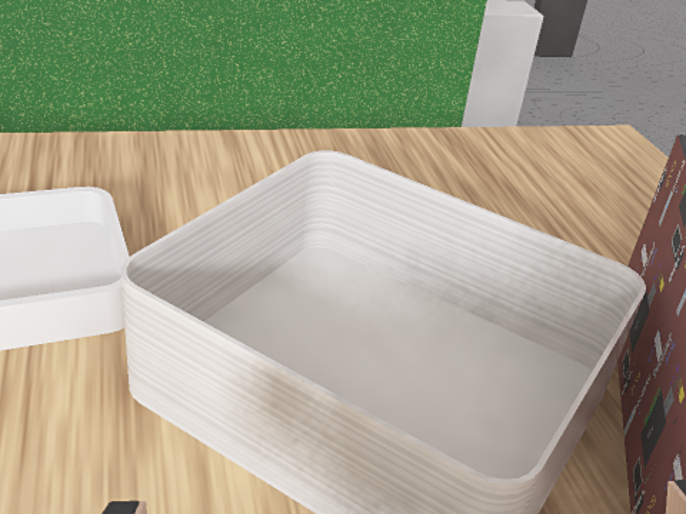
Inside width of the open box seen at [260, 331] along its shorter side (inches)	5
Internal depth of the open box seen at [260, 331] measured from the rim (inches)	2
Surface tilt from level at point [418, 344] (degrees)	0
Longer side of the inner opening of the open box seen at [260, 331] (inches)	6
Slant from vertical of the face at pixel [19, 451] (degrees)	90
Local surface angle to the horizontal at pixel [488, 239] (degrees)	90
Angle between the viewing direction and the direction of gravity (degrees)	55
